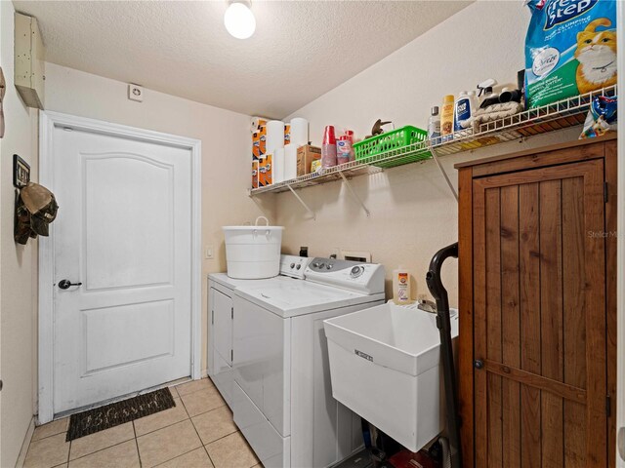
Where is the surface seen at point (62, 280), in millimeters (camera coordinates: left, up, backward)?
(1758, -326, -2049)

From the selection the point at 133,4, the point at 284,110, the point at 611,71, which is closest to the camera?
the point at 611,71

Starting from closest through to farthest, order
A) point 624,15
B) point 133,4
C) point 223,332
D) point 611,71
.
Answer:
point 624,15 → point 611,71 → point 133,4 → point 223,332

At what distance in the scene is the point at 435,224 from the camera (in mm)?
1564

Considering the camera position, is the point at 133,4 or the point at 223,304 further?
the point at 223,304

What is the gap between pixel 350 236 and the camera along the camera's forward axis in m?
2.09

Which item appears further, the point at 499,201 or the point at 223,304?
the point at 223,304

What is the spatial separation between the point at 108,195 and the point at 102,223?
218 mm

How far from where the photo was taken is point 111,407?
2.13 metres

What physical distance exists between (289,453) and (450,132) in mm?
1660

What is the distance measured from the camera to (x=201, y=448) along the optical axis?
1742mm

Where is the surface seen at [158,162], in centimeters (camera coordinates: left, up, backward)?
(127, 59, -240)

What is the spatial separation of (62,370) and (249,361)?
1.44 m

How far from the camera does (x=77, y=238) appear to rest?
6.88ft

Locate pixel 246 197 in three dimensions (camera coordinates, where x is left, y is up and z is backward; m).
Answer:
(0.64, 0.35, -2.82)

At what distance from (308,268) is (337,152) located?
864 mm

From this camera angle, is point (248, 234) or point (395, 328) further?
point (248, 234)

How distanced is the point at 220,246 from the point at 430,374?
2.07 metres

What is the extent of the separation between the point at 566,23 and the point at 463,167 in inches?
19.9

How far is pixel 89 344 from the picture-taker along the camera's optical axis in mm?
2141

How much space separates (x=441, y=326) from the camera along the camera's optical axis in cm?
108

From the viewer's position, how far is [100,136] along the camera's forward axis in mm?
2178

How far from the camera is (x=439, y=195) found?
1549 millimetres
